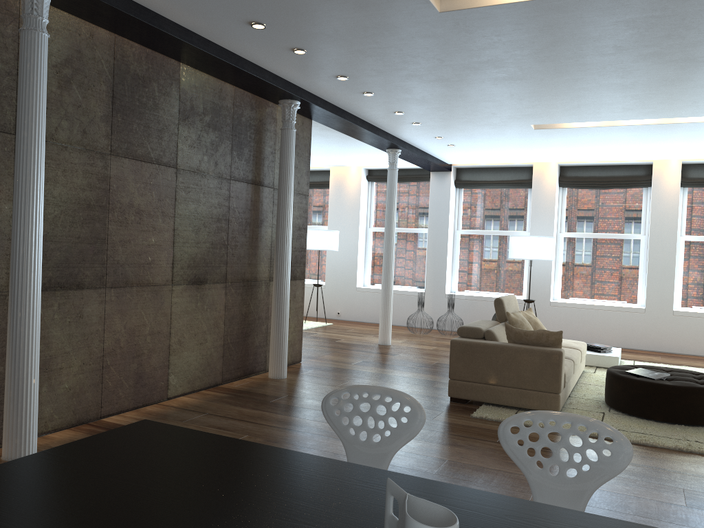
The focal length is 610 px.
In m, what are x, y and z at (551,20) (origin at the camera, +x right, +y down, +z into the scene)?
(1.36, -1.66, 4.16)

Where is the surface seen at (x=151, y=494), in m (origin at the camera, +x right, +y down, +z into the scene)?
(-0.50, 0.57, 1.52)

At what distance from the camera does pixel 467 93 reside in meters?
6.13

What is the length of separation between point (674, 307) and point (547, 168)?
9.92 ft

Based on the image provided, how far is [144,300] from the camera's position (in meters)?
4.96

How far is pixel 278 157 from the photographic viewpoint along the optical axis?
21.9ft

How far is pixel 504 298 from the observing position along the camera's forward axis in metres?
6.59

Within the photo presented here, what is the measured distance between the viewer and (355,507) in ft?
4.91

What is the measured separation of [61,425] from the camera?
4.31m

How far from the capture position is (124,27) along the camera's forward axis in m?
4.39

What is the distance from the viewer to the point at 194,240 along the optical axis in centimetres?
548

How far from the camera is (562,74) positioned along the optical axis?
535cm

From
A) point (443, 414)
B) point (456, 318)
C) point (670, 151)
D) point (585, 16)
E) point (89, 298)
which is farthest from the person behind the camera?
point (456, 318)

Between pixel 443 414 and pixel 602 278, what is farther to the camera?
pixel 602 278

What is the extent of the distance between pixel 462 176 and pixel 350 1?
7.54 metres

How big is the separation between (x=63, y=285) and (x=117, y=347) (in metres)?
0.72

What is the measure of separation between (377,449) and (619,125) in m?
6.27

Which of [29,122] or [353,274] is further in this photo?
[353,274]

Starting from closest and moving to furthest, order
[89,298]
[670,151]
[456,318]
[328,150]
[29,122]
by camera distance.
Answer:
[29,122] → [89,298] → [670,151] → [328,150] → [456,318]

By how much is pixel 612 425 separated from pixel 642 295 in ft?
18.5

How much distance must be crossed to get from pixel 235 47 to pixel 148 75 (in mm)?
739

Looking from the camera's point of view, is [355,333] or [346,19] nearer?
[346,19]

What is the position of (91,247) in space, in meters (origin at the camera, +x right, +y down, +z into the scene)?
(-1.91, -0.12, 4.47)
